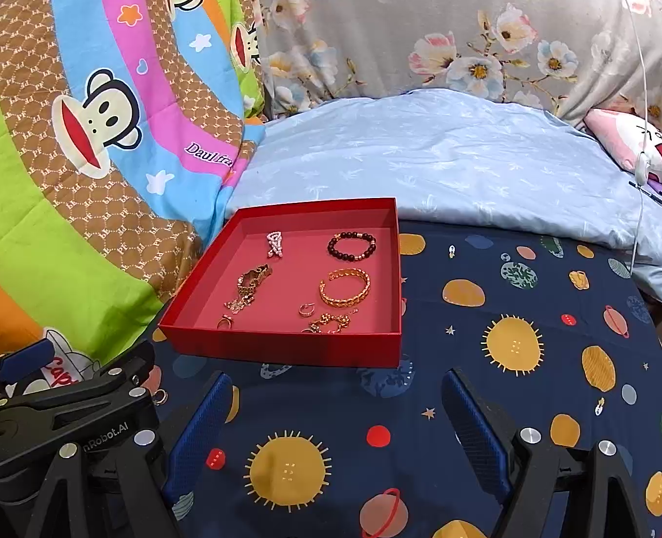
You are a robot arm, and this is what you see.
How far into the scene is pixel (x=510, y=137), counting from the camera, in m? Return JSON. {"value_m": 0.685}
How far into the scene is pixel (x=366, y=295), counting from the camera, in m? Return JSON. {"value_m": 0.334}
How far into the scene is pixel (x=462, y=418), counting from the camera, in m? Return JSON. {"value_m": 0.088}
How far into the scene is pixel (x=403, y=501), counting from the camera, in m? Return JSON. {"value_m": 0.166}
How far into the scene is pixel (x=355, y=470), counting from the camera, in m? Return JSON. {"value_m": 0.191}
